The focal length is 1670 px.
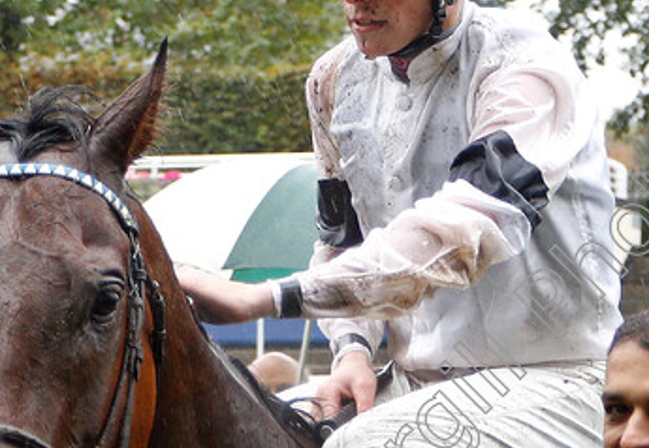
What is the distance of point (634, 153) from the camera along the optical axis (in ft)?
95.3

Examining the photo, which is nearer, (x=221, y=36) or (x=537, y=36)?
(x=537, y=36)

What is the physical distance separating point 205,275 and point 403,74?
674 mm

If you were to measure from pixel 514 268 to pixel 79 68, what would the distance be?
19.2 m

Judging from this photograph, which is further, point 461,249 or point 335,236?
point 335,236

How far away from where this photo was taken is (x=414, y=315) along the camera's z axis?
324 cm

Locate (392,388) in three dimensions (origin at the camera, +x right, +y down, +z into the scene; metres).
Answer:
(0.13, 0.32, 3.25)

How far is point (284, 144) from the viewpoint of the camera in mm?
21202

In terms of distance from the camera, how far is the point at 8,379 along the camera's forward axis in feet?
6.97

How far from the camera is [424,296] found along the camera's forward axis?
277 cm

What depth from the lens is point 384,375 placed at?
3290 mm

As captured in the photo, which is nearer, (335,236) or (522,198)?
(522,198)

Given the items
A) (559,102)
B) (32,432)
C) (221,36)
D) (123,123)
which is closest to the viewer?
(32,432)

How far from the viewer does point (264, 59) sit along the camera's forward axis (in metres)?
21.6

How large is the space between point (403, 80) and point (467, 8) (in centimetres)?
18

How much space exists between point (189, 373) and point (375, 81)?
35.7 inches

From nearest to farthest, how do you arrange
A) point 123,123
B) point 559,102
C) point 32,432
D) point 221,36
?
point 32,432 → point 123,123 → point 559,102 → point 221,36

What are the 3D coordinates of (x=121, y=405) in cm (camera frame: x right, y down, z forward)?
(-28, 25, 229)

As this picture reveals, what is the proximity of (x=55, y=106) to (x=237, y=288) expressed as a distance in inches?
18.0

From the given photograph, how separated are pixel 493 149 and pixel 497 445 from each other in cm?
52

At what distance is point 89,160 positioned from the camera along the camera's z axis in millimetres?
2451

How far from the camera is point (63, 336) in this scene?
2177 millimetres

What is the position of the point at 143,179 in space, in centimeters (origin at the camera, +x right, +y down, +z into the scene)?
(-173, -42, 1614)
